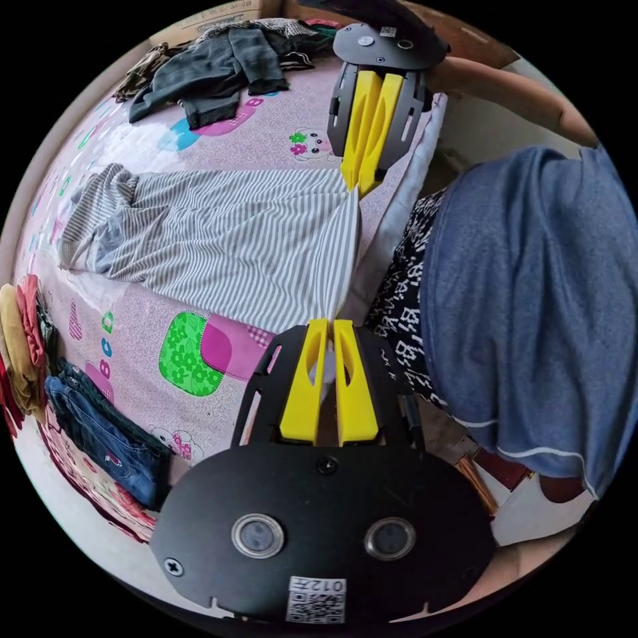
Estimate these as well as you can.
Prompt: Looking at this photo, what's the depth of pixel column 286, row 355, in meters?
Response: 0.094 meters

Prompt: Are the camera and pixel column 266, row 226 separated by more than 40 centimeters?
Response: no

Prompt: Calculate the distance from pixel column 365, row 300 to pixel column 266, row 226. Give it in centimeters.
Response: 21.6 centimeters

